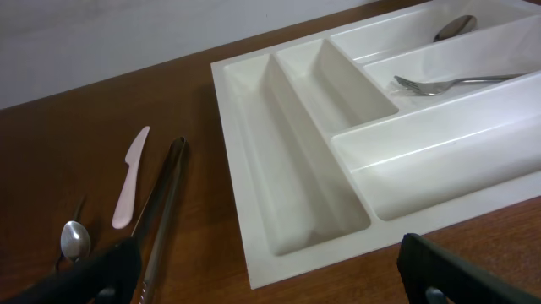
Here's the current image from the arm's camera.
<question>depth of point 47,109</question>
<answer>That's 506 millimetres.</answer>
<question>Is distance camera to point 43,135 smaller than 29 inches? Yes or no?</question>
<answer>Yes.</answer>
